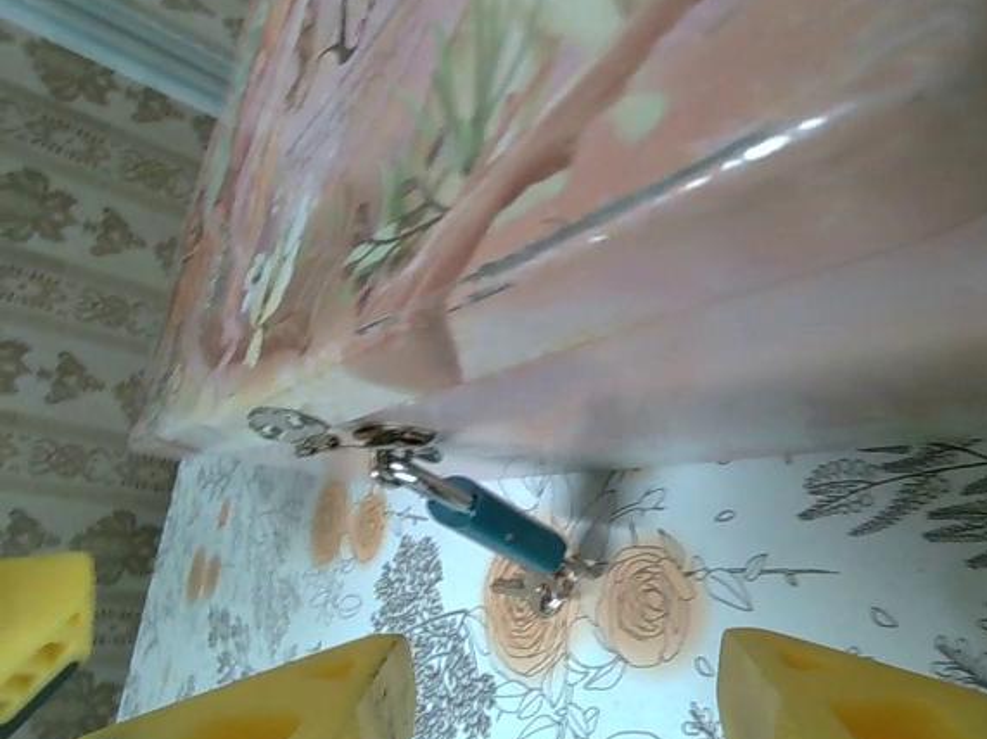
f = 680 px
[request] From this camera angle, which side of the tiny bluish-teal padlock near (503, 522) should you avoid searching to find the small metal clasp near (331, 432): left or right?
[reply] Right
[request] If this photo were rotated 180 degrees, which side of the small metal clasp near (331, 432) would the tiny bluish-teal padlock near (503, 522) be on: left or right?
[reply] Left
